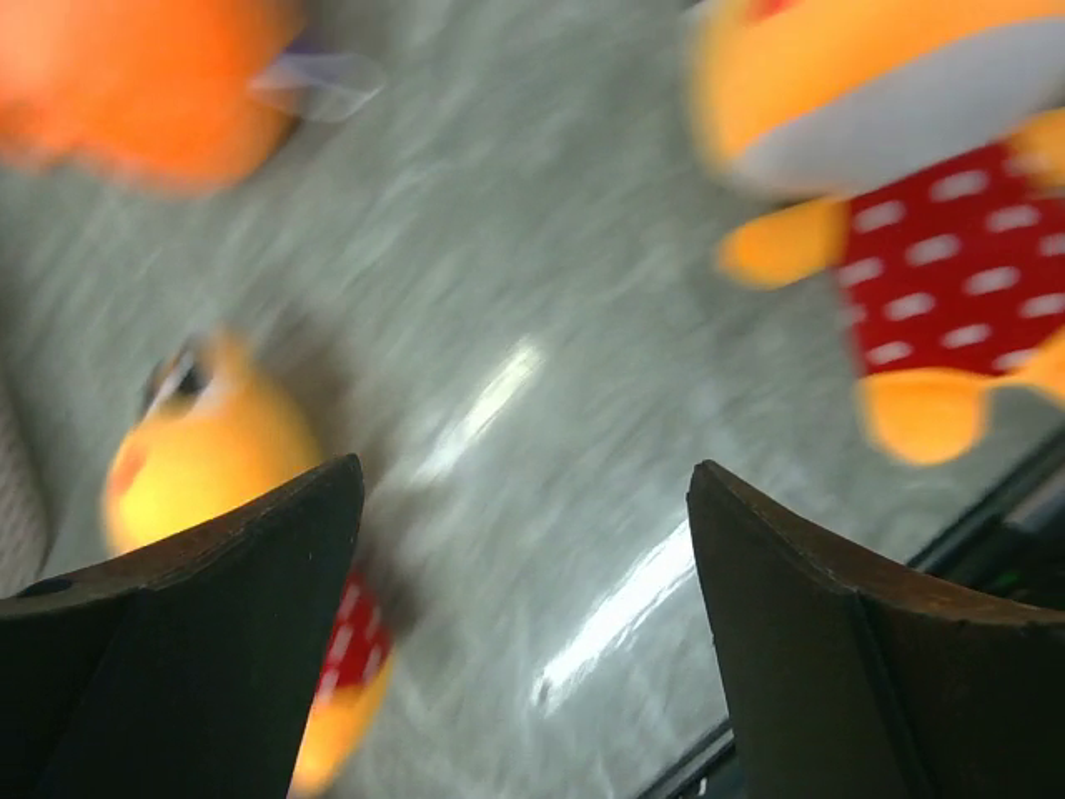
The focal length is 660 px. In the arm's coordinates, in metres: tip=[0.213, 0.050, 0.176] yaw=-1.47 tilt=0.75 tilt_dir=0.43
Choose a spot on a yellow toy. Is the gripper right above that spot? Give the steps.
Yellow toy: pixel (220, 436)
Spot straight below the gripper: (640, 376)
Gap right in the image ≈ -0.163 m
Gap up in the image ≈ -0.020 m
Image right, in the arm's axes = (cos(yaw), sin(yaw)) = (cos(-1.47), sin(-1.47)) = (0.101, -0.995)
Image up, in the arm's axes = (-sin(yaw), cos(yaw)) = (0.995, 0.101)
Move = gap right × image right + gap up × image up = -0.163 × (0.101, -0.995) + (-0.020) × (0.995, 0.101) = (-0.036, 0.160) m
Goal = tip + move = (0.213, 0.050) + (-0.036, 0.160) = (0.177, 0.210) m
Distance to move = √((-0.036)² + 0.160²) = 0.164 m
Lined up (within 0.02 m)? 0.164 ≥ 0.02, so no
